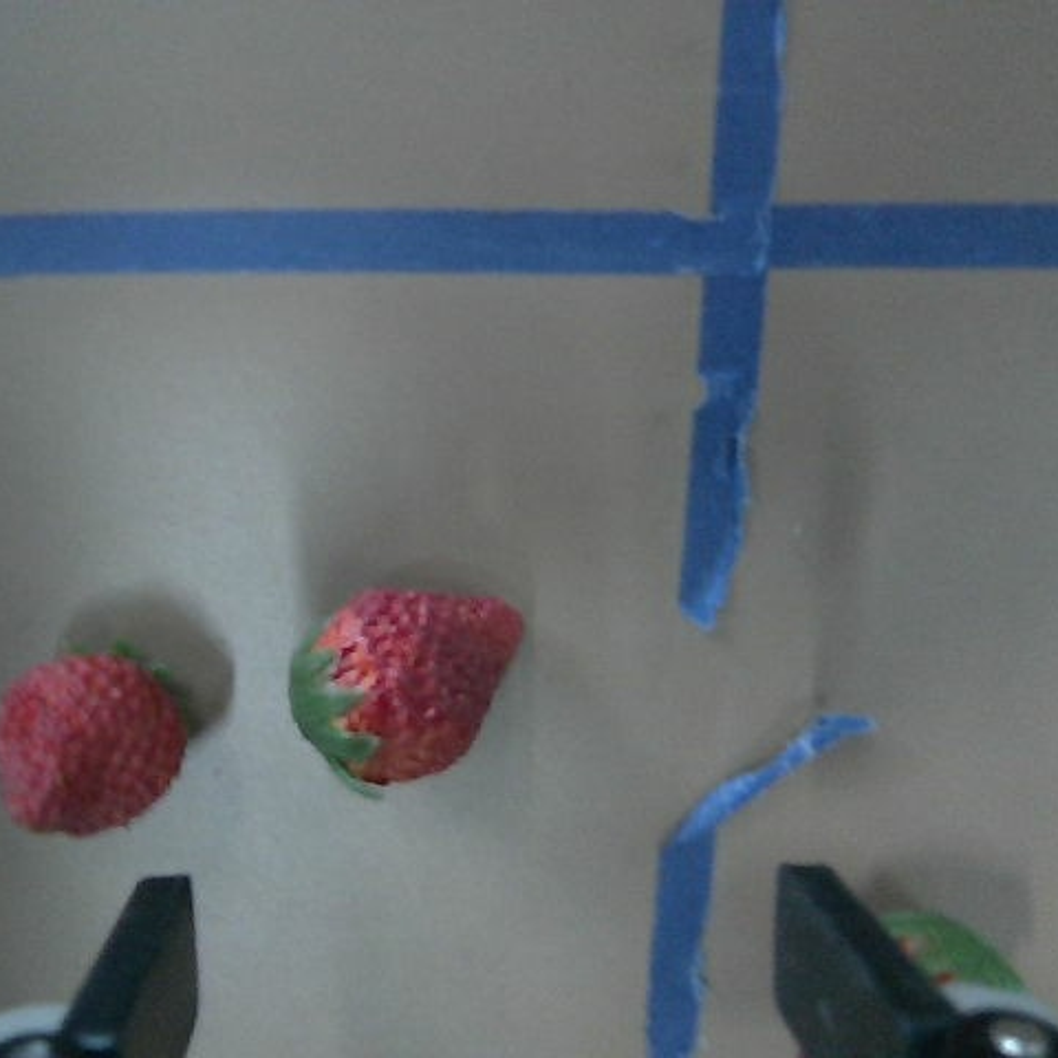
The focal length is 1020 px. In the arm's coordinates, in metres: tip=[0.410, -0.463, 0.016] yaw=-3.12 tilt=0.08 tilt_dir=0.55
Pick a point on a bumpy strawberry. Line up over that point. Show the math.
Bumpy strawberry: at (395, 682)
Going straight down, the gripper lands at: (480, 833)
Offset right in the image ≈ -0.012 m
Offset up in the image ≈ 0.036 m
Image right, in the arm's axes = (cos(yaw), sin(yaw)) = (cos(-3.12), sin(-3.12)) = (-1.000, -0.022)
Image up, in the arm's axes = (-sin(yaw), cos(yaw)) = (0.022, -1.000)
Move = offset right × image right + offset up × image up = -0.012 × (-1.000, -0.022) + 0.036 × (0.022, -1.000) = (0.013, -0.036) m
Target = tip + move = (0.410, -0.463) + (0.013, -0.036) = (0.423, -0.499) m
Distance to move = √(0.013² + (-0.036)²) = 0.038 m
Lined up before moving (within 0.02 m)? 0.038 ≥ 0.02, so no
